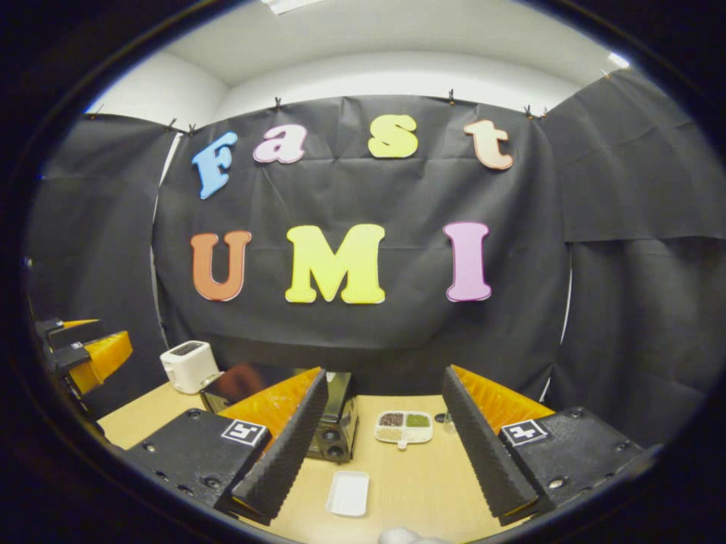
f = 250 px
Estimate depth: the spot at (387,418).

about 571 mm

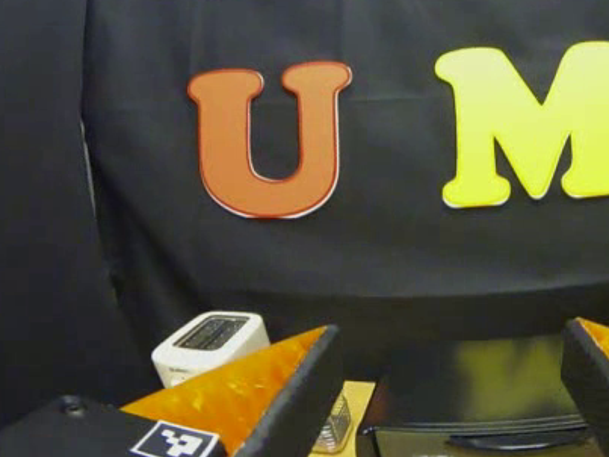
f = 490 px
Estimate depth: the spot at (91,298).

about 916 mm

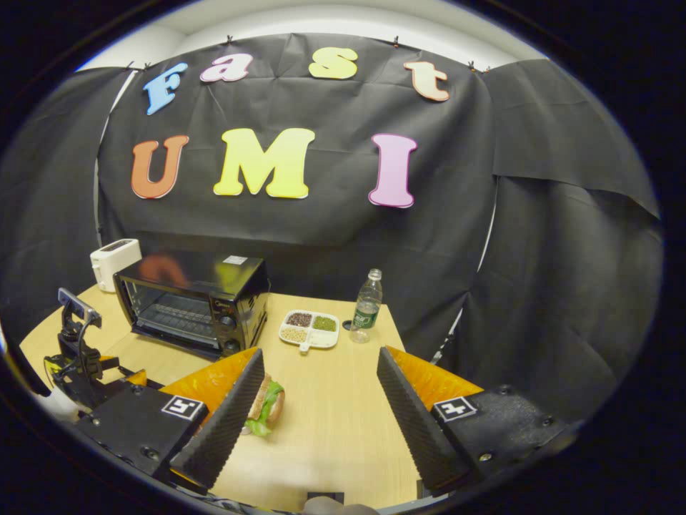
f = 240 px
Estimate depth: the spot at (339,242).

about 799 mm

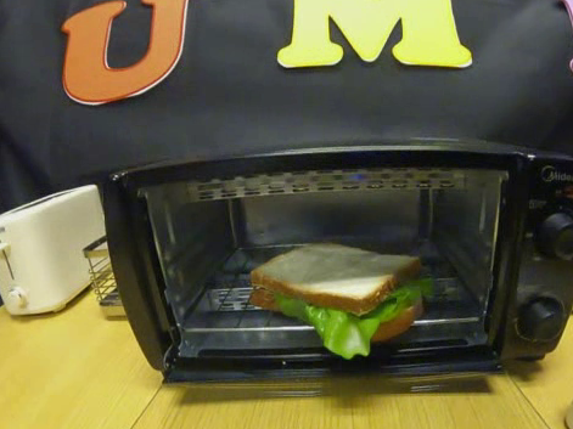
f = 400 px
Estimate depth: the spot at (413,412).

about 225 mm

